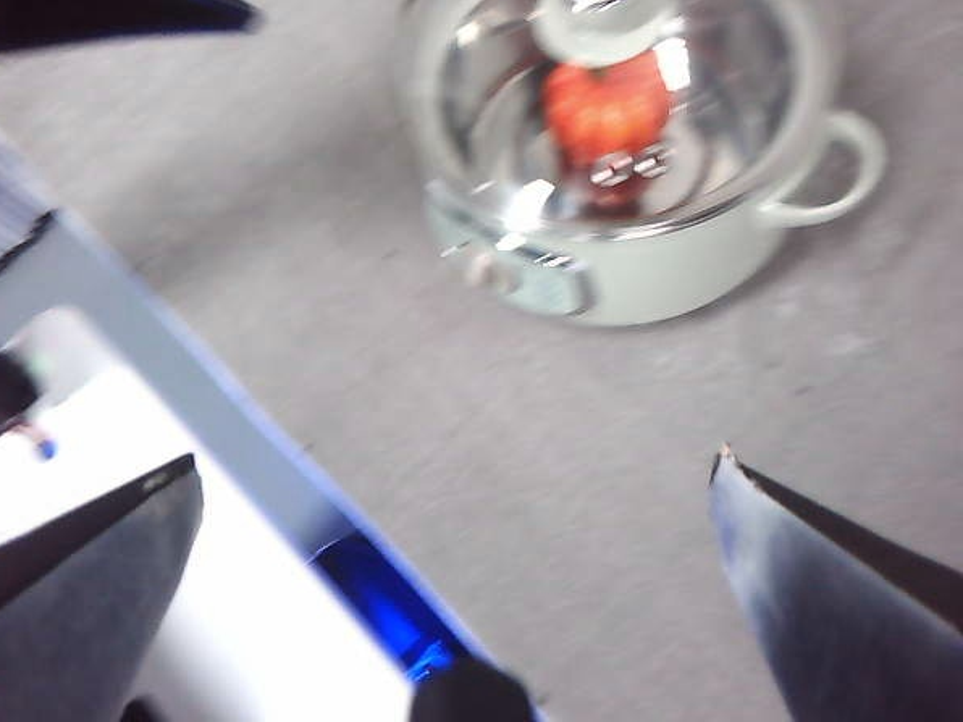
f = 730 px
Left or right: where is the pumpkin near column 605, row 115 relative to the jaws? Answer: Right.
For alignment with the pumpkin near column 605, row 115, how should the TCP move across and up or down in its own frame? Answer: 89 mm to the right, then 35 mm up.
